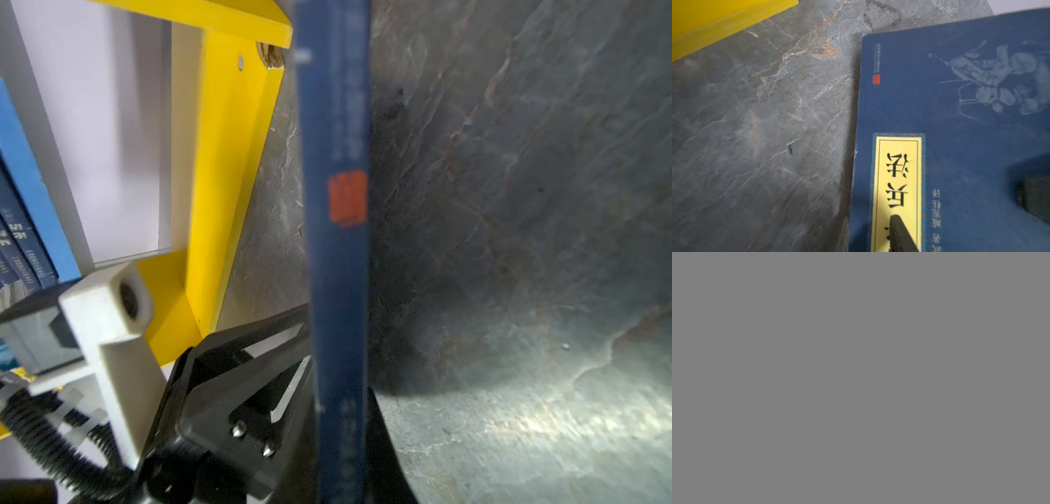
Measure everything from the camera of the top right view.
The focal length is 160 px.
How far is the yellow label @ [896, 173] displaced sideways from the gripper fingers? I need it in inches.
Right: 0.8 inches.
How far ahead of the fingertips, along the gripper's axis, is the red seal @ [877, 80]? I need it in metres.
~0.062 metres.
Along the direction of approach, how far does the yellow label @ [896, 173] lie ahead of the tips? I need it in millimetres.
~16 millimetres.
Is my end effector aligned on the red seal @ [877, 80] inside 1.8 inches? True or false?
False.
